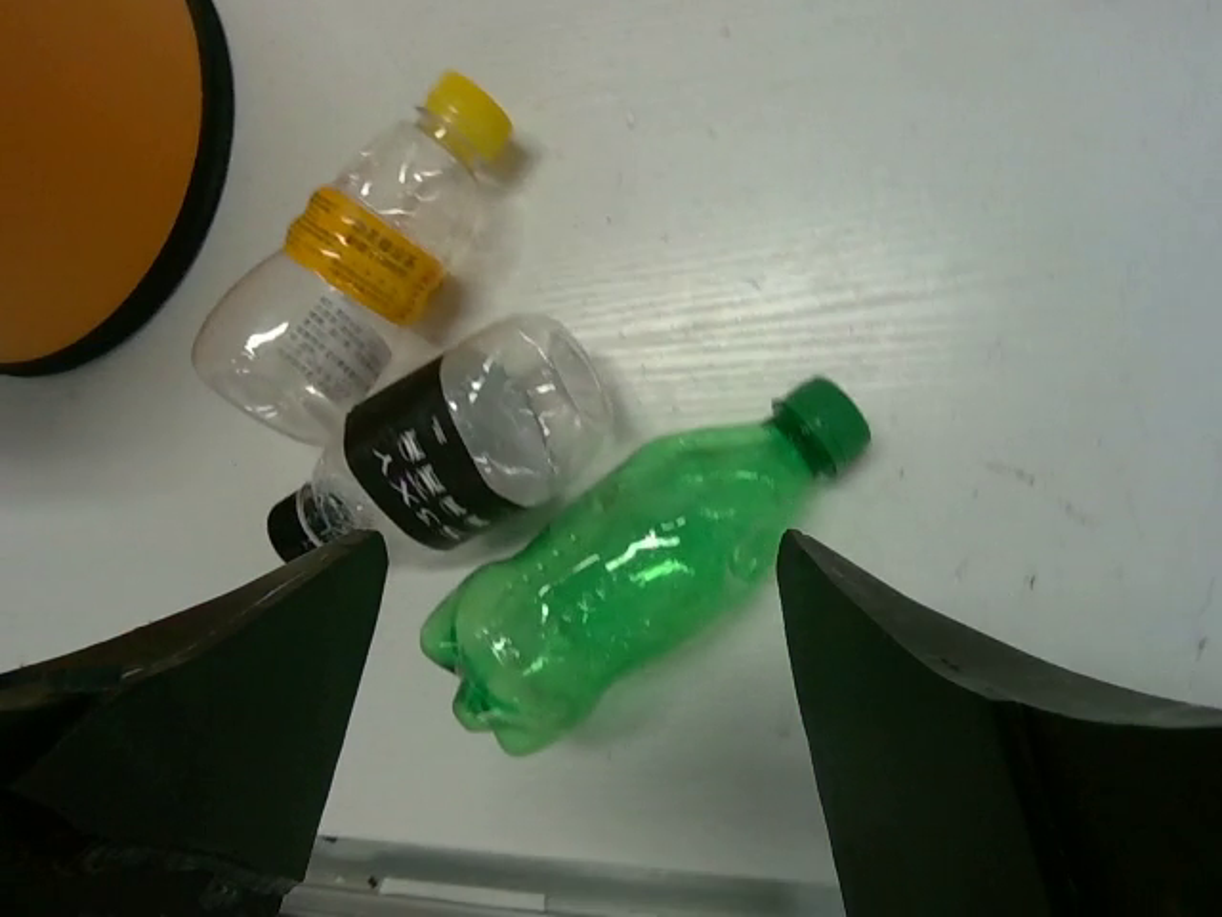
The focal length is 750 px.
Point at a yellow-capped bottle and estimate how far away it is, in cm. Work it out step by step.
Location: (302, 335)
Endpoints: (250, 414), (508, 119)
Span in pixels = sqrt((508 - 250)^2 + (414 - 119)^2) = 392 px
True span: about 14.3 cm
Depth = focal length * true span / span in pixels = 750 * 14.3 / 392 = 27.4 cm
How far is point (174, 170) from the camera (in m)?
0.321
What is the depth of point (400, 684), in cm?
31.0
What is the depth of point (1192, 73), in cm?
23.5
